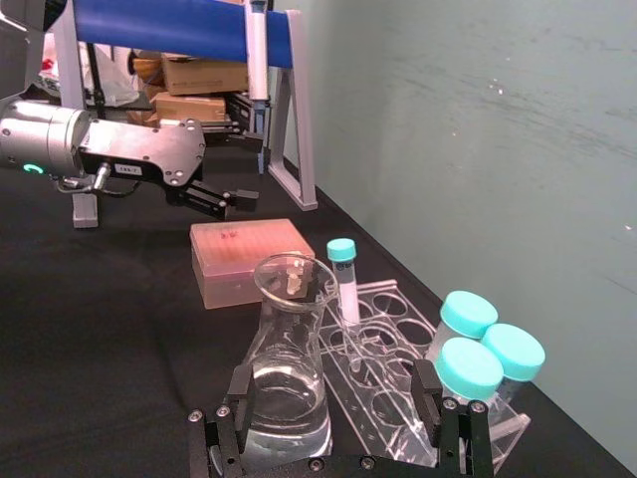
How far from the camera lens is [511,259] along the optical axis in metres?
0.786

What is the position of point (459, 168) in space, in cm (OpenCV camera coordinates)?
(31.9, -16.0, 87.6)

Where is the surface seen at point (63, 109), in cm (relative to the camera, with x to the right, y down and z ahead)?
(-20.5, -10.6, 31.4)

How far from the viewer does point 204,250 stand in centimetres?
38.9

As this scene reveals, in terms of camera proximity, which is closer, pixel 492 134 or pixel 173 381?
pixel 173 381

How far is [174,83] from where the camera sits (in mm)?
1678

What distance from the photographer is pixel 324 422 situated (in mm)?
261

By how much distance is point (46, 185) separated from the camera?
548mm

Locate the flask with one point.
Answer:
(290, 389)

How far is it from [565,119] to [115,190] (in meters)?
0.736

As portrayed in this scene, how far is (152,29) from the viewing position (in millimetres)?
443

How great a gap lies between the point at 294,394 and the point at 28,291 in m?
0.300

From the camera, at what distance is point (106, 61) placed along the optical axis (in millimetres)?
1134

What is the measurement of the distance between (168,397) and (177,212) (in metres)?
0.304

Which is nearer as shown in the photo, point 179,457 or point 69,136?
point 179,457

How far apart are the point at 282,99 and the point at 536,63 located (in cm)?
46.1

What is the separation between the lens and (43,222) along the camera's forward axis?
472 mm

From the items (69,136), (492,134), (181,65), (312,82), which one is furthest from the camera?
(181,65)
